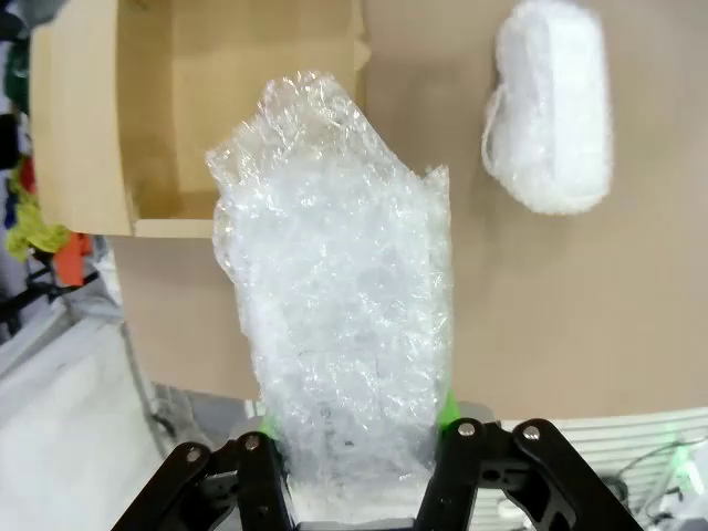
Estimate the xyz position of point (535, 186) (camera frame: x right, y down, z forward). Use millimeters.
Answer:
(118, -58, 249)

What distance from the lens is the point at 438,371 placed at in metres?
0.11

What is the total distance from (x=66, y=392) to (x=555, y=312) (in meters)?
1.50

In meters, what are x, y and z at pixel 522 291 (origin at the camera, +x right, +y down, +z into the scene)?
(0.155, 0.018, 0.362)

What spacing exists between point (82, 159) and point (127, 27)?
121 millimetres

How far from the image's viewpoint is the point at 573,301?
35.9 centimetres

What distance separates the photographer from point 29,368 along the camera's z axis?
3.612 feet

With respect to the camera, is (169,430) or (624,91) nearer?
(624,91)

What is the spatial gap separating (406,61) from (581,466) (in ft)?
1.03

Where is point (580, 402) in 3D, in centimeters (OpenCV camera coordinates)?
(25.3, 14.9, 39.9)

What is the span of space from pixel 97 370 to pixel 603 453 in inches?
64.37

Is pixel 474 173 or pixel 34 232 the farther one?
pixel 34 232

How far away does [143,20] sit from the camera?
0.26 meters

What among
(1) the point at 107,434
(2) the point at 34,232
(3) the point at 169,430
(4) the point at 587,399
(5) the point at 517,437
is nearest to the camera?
(5) the point at 517,437

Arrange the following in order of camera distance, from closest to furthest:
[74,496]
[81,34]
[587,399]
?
[81,34] → [587,399] → [74,496]

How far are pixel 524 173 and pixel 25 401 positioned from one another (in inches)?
58.34

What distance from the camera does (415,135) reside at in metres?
0.33

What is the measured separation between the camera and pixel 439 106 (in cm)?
31.4

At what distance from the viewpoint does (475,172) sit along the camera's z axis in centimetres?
33.0

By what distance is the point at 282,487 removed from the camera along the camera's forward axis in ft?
0.29

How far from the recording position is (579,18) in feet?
0.68

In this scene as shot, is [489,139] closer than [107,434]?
Yes

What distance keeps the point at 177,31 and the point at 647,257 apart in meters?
0.51
